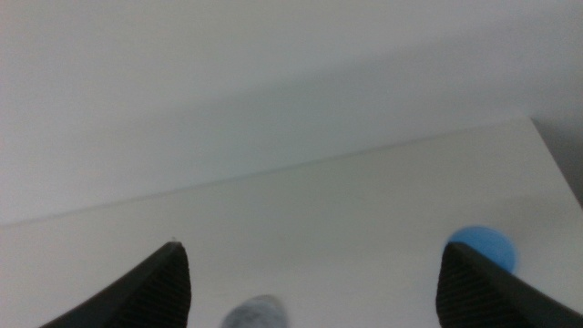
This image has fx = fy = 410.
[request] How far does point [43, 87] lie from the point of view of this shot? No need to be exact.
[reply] 568 mm
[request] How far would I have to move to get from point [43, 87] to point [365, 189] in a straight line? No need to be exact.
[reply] 477 mm
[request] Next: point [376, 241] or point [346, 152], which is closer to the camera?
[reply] point [376, 241]
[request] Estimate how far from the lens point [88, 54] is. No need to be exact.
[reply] 531 mm
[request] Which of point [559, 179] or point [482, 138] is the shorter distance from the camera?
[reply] point [559, 179]
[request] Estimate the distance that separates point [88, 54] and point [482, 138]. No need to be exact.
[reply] 558 mm
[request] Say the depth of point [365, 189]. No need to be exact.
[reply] 614 mm
